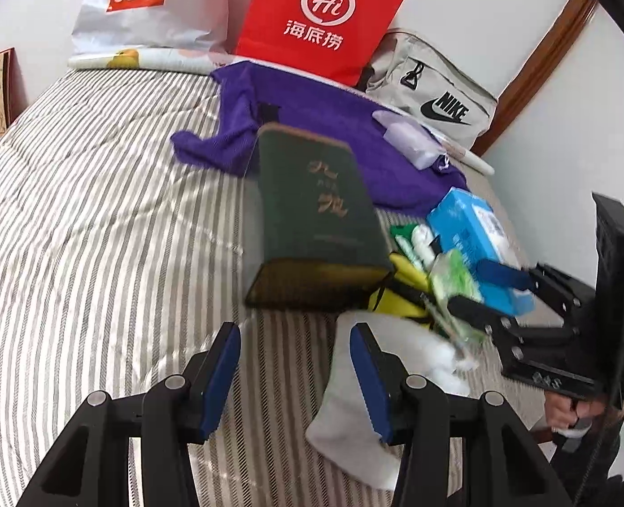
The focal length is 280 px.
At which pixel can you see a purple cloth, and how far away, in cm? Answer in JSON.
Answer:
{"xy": [322, 127], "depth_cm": 33.0}

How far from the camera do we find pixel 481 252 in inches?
9.52

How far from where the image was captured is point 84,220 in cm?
14.8

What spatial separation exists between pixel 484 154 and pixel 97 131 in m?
0.931

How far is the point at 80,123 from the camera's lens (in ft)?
0.616

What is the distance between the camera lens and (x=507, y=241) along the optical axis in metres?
0.272

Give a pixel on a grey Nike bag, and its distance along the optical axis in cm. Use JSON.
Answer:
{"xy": [429, 87], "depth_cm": 42.4}

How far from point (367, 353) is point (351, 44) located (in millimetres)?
475

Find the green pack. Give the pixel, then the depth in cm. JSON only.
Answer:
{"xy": [452, 280], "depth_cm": 19.3}

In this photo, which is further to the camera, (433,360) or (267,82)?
(267,82)

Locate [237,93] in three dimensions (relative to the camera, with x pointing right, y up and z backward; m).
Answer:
(-0.075, 0.165, -0.242)

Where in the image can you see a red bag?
(322, 10)

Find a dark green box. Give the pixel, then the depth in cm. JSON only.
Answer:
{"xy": [313, 212], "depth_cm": 14.8}

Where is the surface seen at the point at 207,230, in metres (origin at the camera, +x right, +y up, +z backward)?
(-0.076, 0.017, -0.189)

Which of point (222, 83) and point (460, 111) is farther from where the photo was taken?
point (460, 111)

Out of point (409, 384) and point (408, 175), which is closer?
point (409, 384)

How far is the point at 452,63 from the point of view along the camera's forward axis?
15.82 inches

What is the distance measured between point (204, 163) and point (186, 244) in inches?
3.25

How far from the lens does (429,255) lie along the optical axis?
0.241 metres

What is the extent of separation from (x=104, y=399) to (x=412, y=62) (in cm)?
59.6

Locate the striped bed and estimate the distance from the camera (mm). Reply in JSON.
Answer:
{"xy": [75, 239], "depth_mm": 138}

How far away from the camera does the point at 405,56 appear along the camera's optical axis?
0.403m

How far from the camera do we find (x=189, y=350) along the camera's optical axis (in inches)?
5.54
